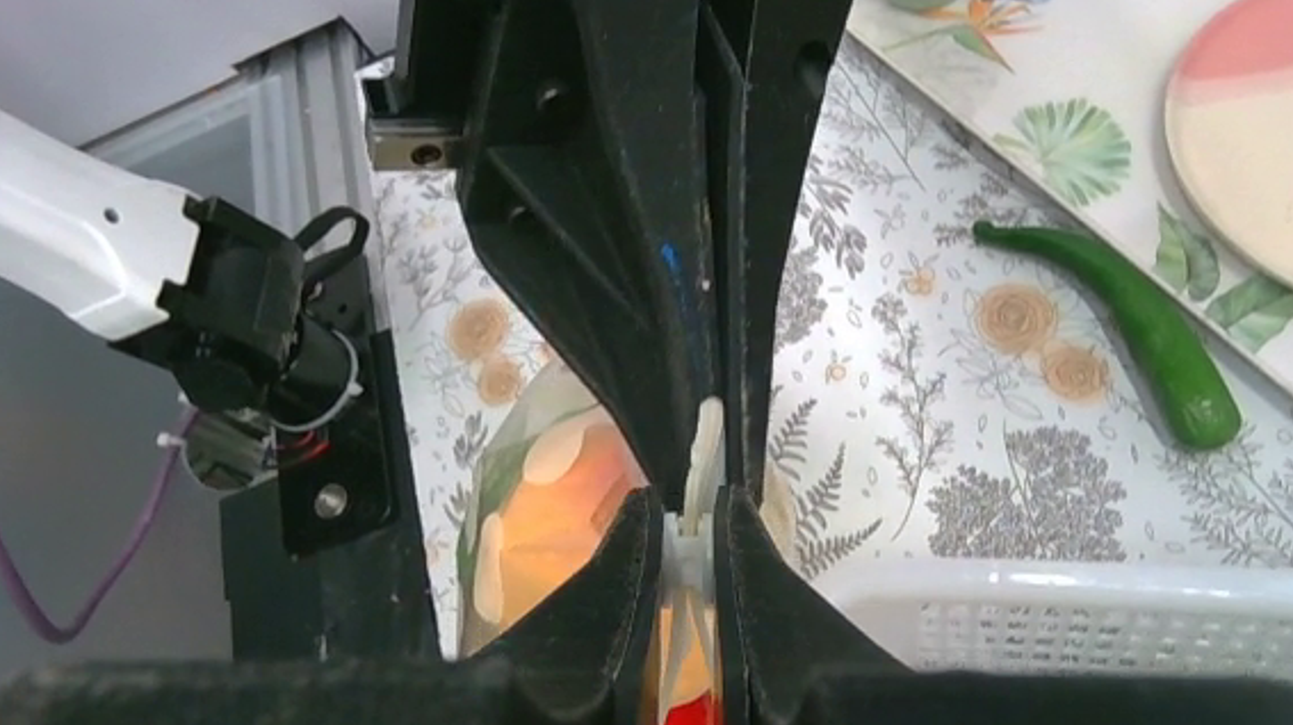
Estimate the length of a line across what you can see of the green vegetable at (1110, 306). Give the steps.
Actual size ≈ 13.7 cm
Edges: (1033, 229), (1238, 434)
Apparent size = √((1238 - 1033)² + (434 - 229)²) = 290 px
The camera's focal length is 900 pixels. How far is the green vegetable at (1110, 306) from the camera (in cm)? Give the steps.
Depth = focal length × actual size / apparent size = 900 × 13.7 / 290 = 42.5 cm
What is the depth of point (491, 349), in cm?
52.7
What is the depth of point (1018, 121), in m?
0.492
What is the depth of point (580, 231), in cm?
16.0
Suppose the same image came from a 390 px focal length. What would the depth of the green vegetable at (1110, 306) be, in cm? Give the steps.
Depth = focal length × actual size / apparent size = 390 × 13.7 / 290 = 18.4 cm
